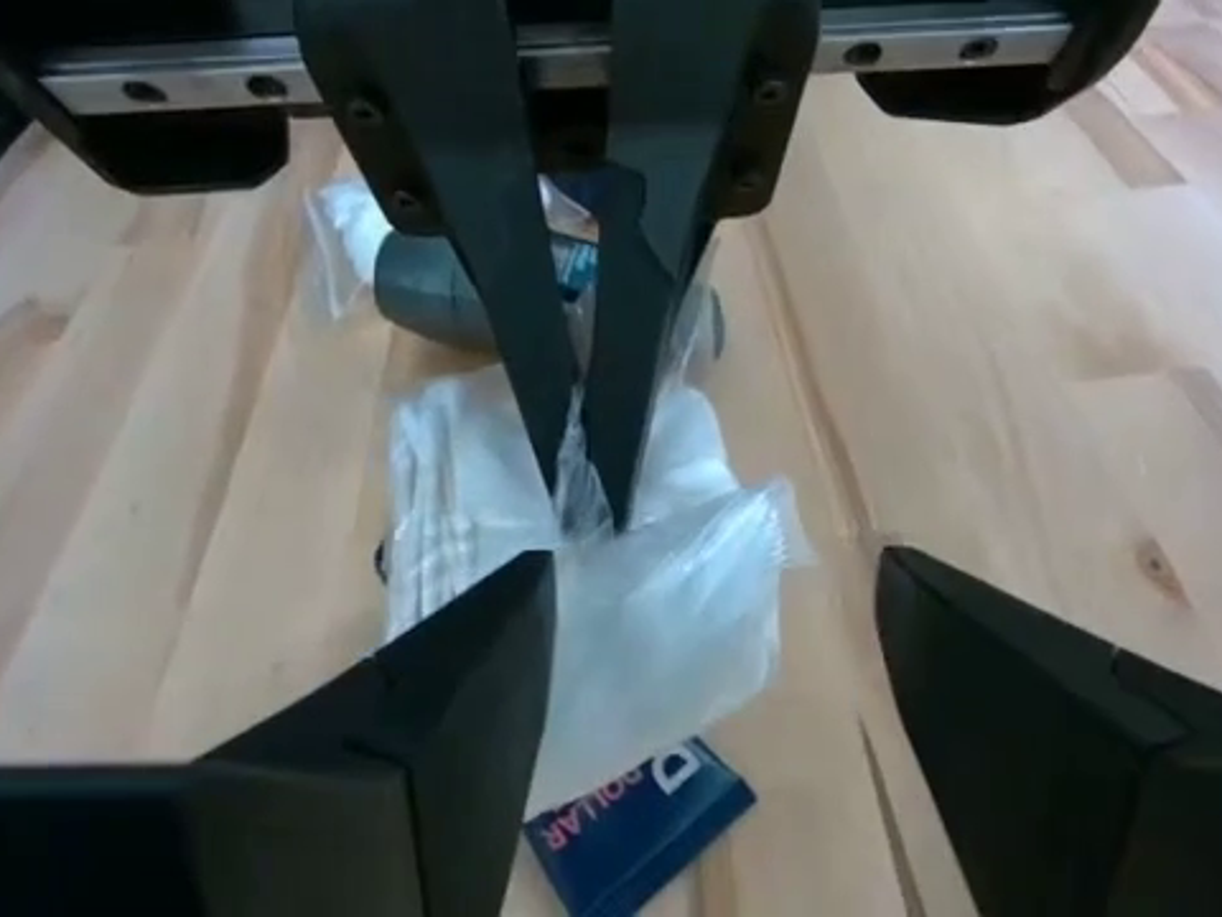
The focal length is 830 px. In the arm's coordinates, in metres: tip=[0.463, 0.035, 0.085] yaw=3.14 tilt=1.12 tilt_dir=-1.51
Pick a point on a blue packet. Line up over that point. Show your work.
Blue packet: pixel (640, 821)
Going straight down, the gripper lands at: (739, 627)
Error right in the image ≈ -0.027 m
Error up in the image ≈ 0.003 m
Image right, in the arm's axes = (cos(yaw), sin(yaw)) = (cos(3.14), sin(3.14)) = (-1.000, 0.002)
Image up, in the arm's axes = (-sin(yaw), cos(yaw)) = (-0.002, -1.000)
Move = error right · image right + error up · image up = -0.027 · (-1.000, 0.002) + 0.003 · (-0.002, -1.000) = (0.027, -0.003) m
New position = tip + move = (0.463, 0.035) + (0.027, -0.003) = (0.490, 0.032) m
Length of the move = √(0.027² + (-0.003)²) = 0.027 m
Lined up before moving (within 0.02 m)? 0.027 ≥ 0.02, so no
